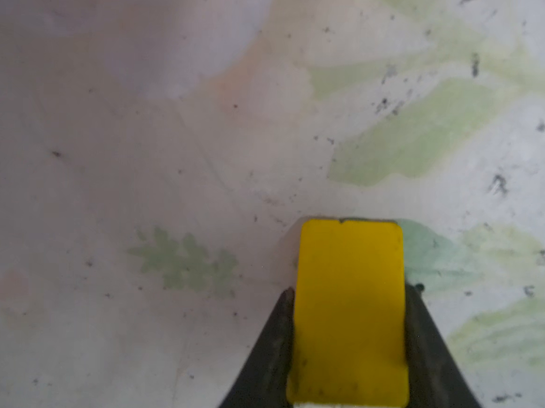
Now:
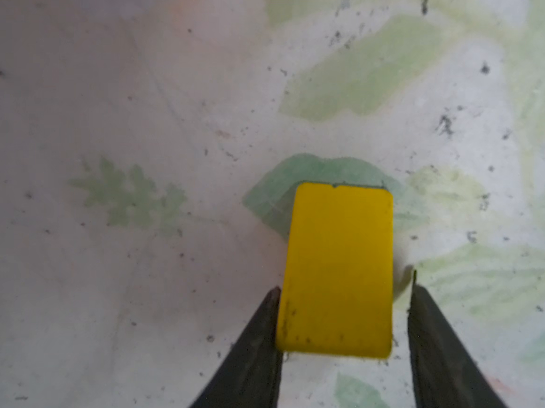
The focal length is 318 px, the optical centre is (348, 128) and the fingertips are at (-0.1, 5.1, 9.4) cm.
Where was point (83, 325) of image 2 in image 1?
[144, 378]
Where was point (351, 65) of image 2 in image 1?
[400, 130]
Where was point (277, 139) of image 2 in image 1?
[325, 204]
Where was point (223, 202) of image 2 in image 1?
[274, 264]
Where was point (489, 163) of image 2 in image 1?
out of view
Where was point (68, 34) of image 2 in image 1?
[119, 115]
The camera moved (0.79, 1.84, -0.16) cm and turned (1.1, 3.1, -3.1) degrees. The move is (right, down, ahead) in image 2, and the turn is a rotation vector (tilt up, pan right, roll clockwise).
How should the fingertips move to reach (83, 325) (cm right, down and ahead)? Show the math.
In image 1: (144, 378)
Lens distortion: small
Corrected for the turn = (144, 378) rotated by (-1.1, -3.1, 3.1) degrees = (101, 386)
Shift in y = 386 − 325 = 61 px
Pixels from centre = 386 − 128 = 258 px
Depth = (focal length × move down − pixels from centre × move ahead) / shift = (318 × 1.84 − 258 × (-0.16)) / 61 = (585.12 − (-41.28)) / 61 = 626.4 / 61 = 10.3 cm
Right of the camera ≈ -8.6 cm
Down from the camera ≈ 6.0 cm
Offset = (right, down, depth) − fingertips = (-8.6, 6.0, 10.3) − (-0.1, 5.1, 9.4) = (-8.5, 0.9, 0.9) cm
Between the fingers? no
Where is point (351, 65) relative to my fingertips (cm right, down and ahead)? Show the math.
In image 1: (400, 130)
Lens distortion: small
Corrected for the turn = (400, 130) rotated by (-1.1, -3.1, 3.1) degrees = (382, 138)
Shift in y = 138 − 65 = 73 px
Pixels from centre = 138 − 128 = 10 px
Depth = (focal length × move down − pixels from centre × move ahead) / shift = (318 × 1.84 − 10 × (-0.16)) / 73 = (585.12 − (-1.6)) / 73 = 586.72 / 73 = 8.0 cm
Right of the camera = (x − centre x) × depth / focal length = (351 − 348) × 8.0 / 318 = 0.1 cm
Down from the camera = (y − centre y) × depth / focal length = (65 − 128) × 8.0 / 318 = -1.6 cm
Offset = (right, down, depth) − fingertips = (0.1, -1.6, 8.0) − (-0.1, 5.1, 9.4) = (0.2, -6.7, -1.4) cm
Between the fingers? no
